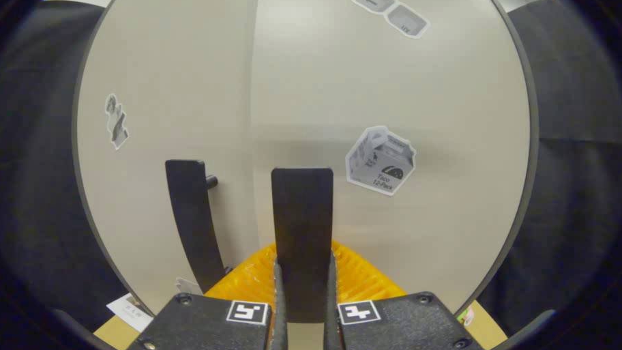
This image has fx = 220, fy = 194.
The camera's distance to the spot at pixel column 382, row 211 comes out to 15.4 centimeters.
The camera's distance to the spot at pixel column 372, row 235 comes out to 15.9 centimeters.
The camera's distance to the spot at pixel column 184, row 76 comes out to 13.7 centimeters.
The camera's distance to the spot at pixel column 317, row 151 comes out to 14.6 centimeters.
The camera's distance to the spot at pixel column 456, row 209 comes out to 15.2 centimeters.
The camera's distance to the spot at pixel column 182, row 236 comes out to 13.3 centimeters.
